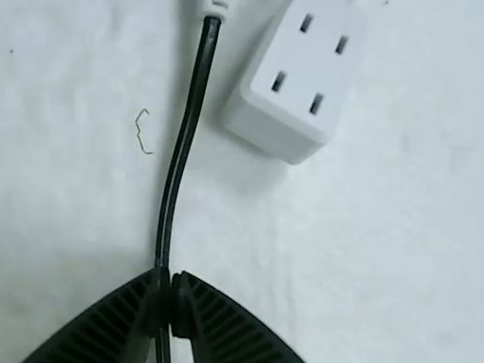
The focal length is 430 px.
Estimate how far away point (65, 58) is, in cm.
13.1
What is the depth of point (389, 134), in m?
0.148
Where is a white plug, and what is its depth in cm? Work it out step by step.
Location: (285, 105)
Opposite edges: (257, 49), (347, 96)
Size in the image = √((347 − 257)² + (96 − 49)²) = 102 px
Real size ≈ 2.7 cm
Distance = focal length × real size / size in the image = 430 × 2.7 / 102 = 11.4 cm
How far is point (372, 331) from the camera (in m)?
0.145
